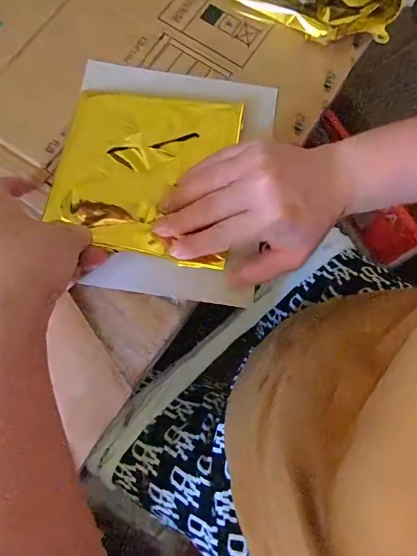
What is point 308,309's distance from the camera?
1.232 feet

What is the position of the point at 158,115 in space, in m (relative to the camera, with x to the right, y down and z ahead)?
(-0.041, -0.133, 0.321)

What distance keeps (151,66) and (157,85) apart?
24 millimetres

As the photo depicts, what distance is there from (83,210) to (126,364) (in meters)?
0.119

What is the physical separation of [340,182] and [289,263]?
0.069 m

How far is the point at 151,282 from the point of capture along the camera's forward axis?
0.975 ft

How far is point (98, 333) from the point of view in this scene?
0.954ft

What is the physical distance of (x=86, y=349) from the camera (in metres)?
0.285

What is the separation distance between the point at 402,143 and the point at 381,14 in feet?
0.493

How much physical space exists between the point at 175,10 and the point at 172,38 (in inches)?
1.17

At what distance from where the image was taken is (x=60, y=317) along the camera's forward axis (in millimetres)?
289

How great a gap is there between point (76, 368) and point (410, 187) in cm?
27.9

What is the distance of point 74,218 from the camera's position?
0.942 feet

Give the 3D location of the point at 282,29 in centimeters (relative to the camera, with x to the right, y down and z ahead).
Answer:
(6.5, -21.9, 34.6)

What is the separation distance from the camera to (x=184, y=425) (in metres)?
0.461

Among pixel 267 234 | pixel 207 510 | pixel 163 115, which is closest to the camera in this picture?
pixel 267 234

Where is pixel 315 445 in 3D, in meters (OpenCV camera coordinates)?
(0.072, 0.113, 0.264)

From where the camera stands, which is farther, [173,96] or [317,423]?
[173,96]

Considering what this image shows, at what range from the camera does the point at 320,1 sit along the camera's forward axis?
1.140 ft

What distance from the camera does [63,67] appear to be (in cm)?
33.6

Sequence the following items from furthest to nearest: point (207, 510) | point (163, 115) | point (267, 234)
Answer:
1. point (207, 510)
2. point (163, 115)
3. point (267, 234)

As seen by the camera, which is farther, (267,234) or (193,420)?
(193,420)

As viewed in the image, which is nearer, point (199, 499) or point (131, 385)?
point (131, 385)
